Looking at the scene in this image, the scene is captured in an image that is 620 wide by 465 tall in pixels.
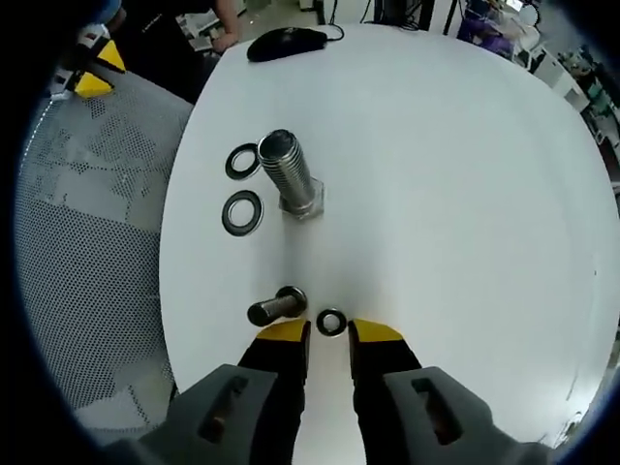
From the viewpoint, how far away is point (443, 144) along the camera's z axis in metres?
0.14

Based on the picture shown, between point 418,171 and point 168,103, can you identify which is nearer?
point 418,171

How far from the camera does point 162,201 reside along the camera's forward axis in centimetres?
18.1

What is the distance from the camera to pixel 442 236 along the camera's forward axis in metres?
0.13

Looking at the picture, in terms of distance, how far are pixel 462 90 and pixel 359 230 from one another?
0.22m

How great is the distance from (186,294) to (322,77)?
0.25 meters

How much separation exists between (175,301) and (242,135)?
16.2 cm

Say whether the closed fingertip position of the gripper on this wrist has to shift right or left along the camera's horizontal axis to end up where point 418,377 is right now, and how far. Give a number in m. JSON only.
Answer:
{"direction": "right", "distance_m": 0.024}

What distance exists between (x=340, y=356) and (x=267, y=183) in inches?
5.32

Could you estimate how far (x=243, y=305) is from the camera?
13.2 cm

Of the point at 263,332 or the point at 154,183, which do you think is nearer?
the point at 263,332

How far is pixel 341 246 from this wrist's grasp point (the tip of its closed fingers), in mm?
47

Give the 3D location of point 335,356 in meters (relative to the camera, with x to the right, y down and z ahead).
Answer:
(0.010, 0.082, 0.118)

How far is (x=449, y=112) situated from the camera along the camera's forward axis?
0.15 meters

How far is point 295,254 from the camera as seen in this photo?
0.14 meters

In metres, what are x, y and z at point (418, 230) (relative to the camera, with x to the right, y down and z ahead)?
(0.067, -0.002, 0.130)

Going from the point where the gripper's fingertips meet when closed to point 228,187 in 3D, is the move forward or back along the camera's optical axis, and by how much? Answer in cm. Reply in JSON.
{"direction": "forward", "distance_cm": 2.6}

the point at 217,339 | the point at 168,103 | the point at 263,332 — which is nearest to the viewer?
the point at 263,332

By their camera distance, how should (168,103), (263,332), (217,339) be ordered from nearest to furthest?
(263,332) < (217,339) < (168,103)

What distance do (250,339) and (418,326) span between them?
0.12 metres

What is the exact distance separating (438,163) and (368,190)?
0.217ft

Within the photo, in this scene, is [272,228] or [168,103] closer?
[272,228]

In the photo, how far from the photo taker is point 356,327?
3.75 inches

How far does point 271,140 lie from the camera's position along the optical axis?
0.257 feet

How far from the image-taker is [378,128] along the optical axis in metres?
0.15

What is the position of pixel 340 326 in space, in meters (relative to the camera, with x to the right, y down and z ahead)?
(0.012, 0.060, 0.121)

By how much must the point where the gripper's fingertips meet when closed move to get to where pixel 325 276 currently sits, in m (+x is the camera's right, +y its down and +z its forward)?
(-0.009, -0.027, 0.003)
